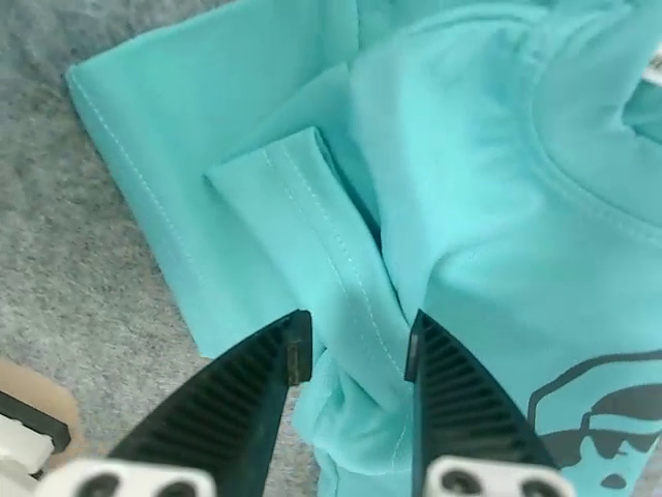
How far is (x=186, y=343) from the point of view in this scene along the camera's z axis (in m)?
0.195

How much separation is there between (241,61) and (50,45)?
0.188ft

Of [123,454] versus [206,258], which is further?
[206,258]

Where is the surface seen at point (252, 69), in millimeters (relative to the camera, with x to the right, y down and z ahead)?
(-24, -49, 129)

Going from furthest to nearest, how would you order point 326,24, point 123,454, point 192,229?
point 192,229, point 326,24, point 123,454

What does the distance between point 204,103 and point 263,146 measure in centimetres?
2.0

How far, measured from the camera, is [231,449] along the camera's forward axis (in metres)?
0.084

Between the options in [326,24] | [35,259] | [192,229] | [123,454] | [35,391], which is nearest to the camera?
[123,454]

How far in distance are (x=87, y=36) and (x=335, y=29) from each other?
7.2 cm

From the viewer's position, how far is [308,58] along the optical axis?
0.126 m

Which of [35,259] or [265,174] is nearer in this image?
[265,174]

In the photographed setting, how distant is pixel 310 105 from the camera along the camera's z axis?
129 millimetres

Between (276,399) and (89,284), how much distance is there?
0.375 feet

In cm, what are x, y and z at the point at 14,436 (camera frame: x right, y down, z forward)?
(-15.8, 9.1, 22.5)

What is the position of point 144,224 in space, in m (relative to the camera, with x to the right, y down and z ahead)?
(-0.066, -0.008, 0.157)

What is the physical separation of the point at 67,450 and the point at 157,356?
97 millimetres

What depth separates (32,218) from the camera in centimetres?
16.6

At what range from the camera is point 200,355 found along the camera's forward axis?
198 mm

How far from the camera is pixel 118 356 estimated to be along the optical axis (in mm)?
203

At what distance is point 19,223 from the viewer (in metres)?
0.167

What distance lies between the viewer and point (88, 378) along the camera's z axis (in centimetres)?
21.1

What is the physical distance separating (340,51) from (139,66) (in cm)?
5.7

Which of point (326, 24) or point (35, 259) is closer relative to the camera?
point (326, 24)
